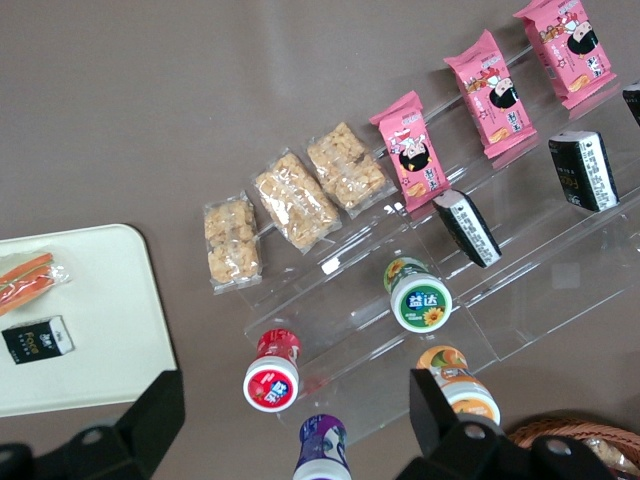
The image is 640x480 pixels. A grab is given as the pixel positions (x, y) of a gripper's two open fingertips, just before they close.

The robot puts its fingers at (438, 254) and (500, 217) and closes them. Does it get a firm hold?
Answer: Yes

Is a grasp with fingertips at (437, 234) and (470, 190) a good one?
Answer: Yes

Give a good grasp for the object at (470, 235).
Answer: [[442, 241], [485, 213]]

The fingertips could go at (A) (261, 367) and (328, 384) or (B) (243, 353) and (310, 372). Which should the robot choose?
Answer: B

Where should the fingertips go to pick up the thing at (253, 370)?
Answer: [[240, 363], [308, 380]]

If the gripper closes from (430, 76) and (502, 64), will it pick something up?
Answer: No

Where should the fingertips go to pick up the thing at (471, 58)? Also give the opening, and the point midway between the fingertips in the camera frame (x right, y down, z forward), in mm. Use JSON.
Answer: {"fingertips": [[455, 126], [517, 84]], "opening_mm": 82, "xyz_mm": [188, -157, 444]}

